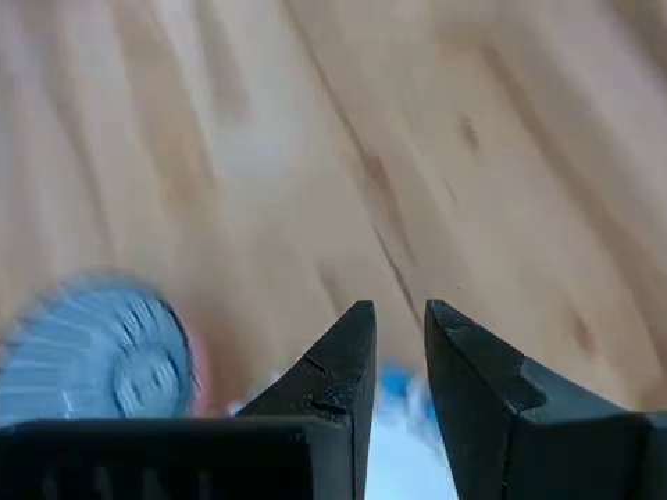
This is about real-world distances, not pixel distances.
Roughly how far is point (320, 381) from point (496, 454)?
29 millimetres

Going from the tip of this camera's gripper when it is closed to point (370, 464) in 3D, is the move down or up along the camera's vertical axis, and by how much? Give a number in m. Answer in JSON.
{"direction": "down", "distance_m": 0.105}

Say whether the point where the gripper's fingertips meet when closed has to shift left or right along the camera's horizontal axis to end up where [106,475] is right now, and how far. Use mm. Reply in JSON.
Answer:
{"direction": "left", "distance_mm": 35}

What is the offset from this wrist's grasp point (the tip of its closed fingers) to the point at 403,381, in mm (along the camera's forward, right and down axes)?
(117, 18, 48)

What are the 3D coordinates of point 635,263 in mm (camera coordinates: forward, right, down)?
(260, 183, 8)

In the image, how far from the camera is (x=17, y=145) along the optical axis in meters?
0.381

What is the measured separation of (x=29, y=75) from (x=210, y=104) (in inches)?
7.02

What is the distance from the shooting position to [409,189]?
0.302 m

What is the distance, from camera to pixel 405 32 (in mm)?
334

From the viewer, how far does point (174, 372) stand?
0.940ft

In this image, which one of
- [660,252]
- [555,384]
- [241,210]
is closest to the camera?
[555,384]

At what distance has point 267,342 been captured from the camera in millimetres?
294

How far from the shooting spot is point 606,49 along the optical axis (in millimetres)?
296

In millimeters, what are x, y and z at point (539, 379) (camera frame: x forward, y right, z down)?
(66, 31, 20)

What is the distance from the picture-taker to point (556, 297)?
266 mm

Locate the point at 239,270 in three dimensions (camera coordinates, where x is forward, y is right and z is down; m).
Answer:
(0.308, -0.062, 0.013)

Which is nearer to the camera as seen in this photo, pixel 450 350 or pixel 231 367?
pixel 450 350

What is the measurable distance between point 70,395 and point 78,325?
48 mm

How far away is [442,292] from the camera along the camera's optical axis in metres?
0.281

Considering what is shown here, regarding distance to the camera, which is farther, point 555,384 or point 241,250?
point 241,250

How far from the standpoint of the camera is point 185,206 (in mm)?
330

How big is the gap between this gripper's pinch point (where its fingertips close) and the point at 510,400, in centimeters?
4.7

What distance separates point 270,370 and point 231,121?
18.4 centimetres

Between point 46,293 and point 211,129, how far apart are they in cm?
16.6

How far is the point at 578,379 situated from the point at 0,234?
0.417 meters

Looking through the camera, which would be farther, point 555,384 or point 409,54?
point 409,54

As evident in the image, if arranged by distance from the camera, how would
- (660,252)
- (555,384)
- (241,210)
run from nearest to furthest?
(555,384)
(660,252)
(241,210)
